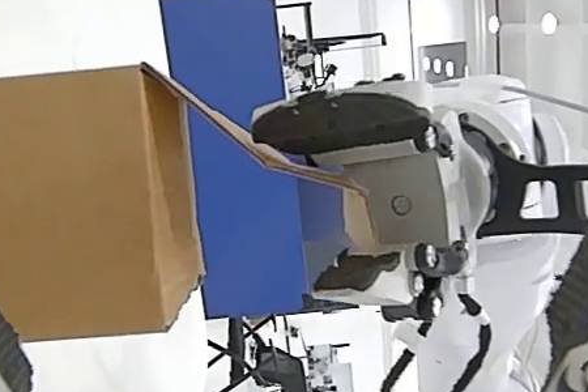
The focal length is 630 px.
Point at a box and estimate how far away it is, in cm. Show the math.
Location: (60, 178)
Edge pixels: (115, 69), (139, 331)
Span in the image = sqrt((139 - 115)^2 + (331 - 69)^2) = 263 px
Physical span: about 7.8 cm
Depth = focal length * physical span / span in the image = 630 * 7.8 / 263 = 18.7 cm
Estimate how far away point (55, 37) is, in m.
0.345
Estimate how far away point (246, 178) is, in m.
1.130
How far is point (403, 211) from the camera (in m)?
0.245
